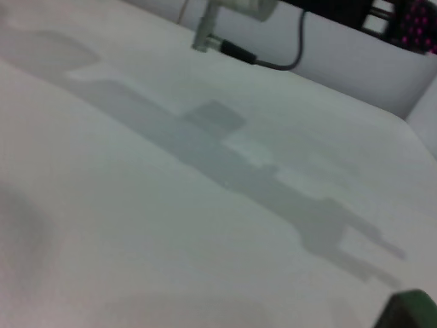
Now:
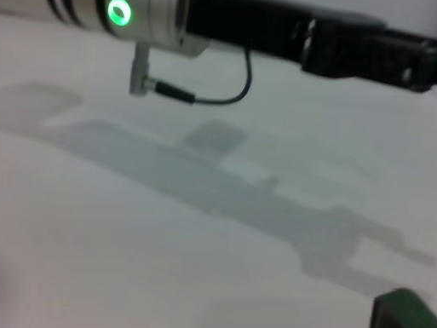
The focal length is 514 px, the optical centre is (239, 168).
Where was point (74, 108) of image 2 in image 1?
[91, 64]
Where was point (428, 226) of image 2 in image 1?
[401, 226]
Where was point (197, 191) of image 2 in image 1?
[206, 161]
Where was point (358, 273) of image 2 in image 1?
[344, 255]
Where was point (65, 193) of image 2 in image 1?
[90, 142]
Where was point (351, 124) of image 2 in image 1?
[335, 127]
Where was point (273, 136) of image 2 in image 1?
[270, 125]
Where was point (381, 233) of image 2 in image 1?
[362, 225]
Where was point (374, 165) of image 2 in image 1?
[355, 167]
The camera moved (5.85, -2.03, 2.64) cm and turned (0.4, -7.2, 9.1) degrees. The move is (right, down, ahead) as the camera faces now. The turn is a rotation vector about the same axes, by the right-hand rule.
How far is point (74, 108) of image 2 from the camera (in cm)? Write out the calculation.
In image 1: (91, 64)
Lens distortion: small
With the camera's turn undone = (91, 64) rotated by (-0.4, 7.2, -9.1) degrees = (145, 90)
Parallax in x = 145 - 74 = 71 px
Pixels from centre = 145 - 239 = -94 px
Depth = (focal length * move right - pixels from centre * move ahead) / parallax = (514 * 5.85 - (-94) * 2.64) / 71 = (3006.9 - (-248.16)) / 71 = 3255.06 / 71 = 45.8 cm
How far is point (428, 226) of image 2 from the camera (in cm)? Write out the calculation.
In image 1: (401, 226)
Lens distortion: small
With the camera's turn undone = (401, 226) rotated by (-0.4, 7.2, -9.1) degrees = (483, 200)
Parallax in x = 483 - 428 = 55 px
Pixels from centre = 483 - 239 = 244 px
Depth = (focal length * move right - pixels from centre * move ahead) / parallax = (514 * 5.85 - 244 * 2.64) / 55 = (3006.9 - 644.16) / 55 = 2362.74 / 55 = 43.0 cm
